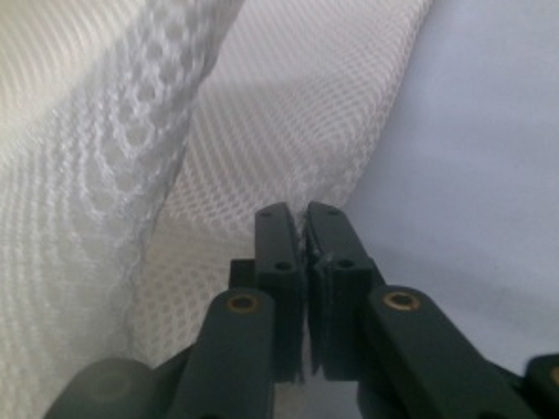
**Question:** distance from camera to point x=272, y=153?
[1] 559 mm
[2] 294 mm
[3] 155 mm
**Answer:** 3

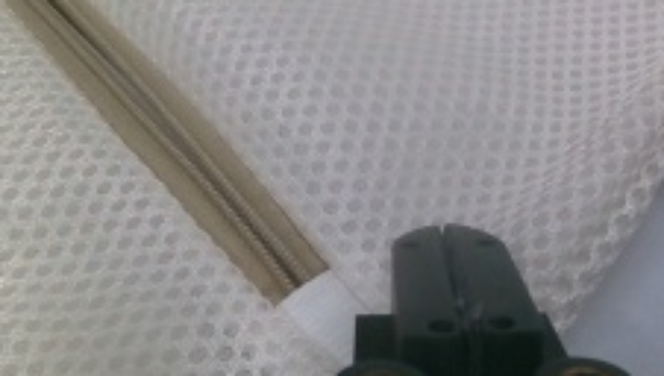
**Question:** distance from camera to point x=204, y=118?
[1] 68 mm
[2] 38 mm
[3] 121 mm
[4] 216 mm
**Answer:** 3

